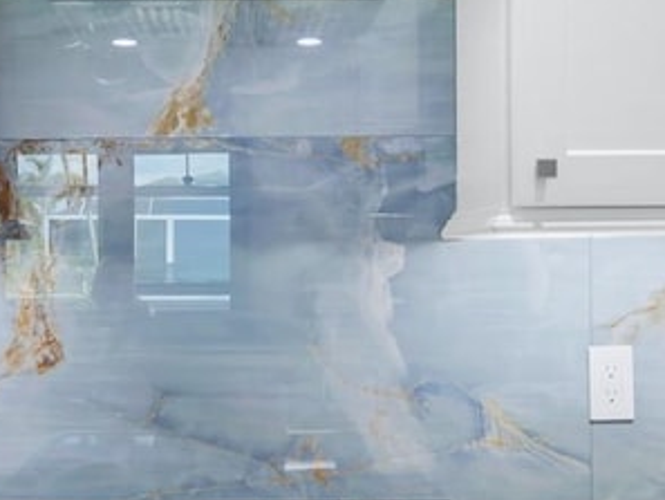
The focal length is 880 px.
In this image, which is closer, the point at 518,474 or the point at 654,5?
the point at 654,5

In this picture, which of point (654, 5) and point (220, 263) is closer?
point (654, 5)

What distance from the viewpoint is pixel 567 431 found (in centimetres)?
159

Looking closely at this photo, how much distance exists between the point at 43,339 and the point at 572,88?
942 millimetres

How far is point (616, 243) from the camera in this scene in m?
1.62

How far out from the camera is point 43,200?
151 centimetres

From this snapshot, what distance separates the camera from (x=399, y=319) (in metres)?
1.57

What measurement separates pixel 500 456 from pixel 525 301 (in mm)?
273

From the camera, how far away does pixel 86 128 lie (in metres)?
1.52

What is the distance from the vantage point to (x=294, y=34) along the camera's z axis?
1563 millimetres

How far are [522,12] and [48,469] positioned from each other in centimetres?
106

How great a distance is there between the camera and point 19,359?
148 centimetres

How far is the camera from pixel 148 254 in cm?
153

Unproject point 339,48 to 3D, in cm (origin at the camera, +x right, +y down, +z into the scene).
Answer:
(1, -36, 157)

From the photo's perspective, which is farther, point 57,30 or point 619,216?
point 57,30

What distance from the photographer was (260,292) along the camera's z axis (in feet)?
5.07

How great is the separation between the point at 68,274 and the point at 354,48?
2.12 ft

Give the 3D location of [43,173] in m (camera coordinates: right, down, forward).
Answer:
(-0.51, -0.14, 1.51)

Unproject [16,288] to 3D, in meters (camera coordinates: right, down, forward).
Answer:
(-0.56, 0.07, 1.49)

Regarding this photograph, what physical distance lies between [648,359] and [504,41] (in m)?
0.67

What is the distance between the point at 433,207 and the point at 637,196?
40 cm
